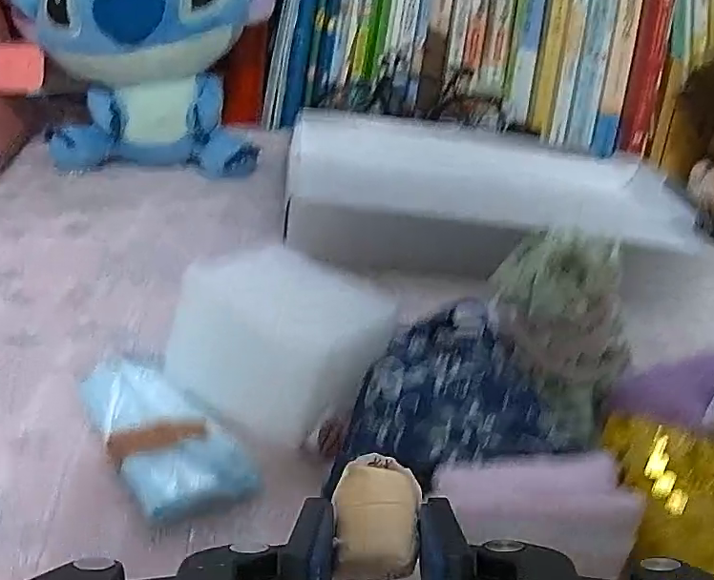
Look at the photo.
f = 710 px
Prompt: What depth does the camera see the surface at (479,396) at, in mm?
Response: 222 millimeters

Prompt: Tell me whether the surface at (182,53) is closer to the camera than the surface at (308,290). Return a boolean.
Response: False

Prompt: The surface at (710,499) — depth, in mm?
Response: 179 millimeters

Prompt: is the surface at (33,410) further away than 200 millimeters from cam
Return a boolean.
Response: True

